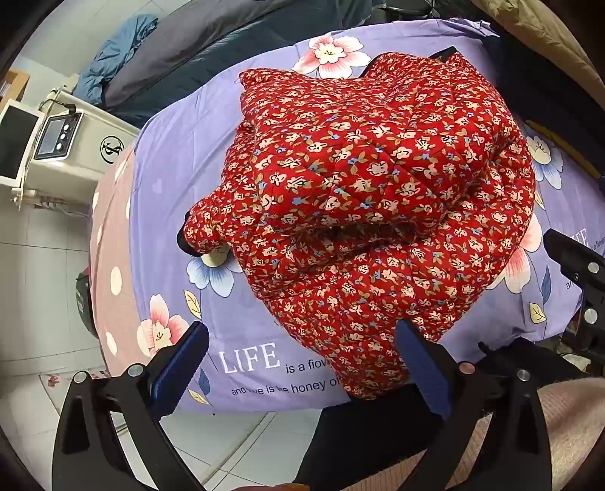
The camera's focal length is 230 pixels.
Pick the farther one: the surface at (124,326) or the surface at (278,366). the surface at (124,326)
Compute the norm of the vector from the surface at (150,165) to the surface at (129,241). 0.201 meters
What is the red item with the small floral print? It is a padded fabric item, apparently a garment.
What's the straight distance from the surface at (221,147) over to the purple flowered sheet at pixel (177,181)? 0.123 meters
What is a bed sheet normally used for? It is normally used to cover a mattress so that a person can lie on a clean, comfortable surface.
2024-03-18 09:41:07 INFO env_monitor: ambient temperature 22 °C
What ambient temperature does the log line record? 22 °C
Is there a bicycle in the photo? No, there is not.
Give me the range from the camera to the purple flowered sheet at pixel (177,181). 0.432 meters
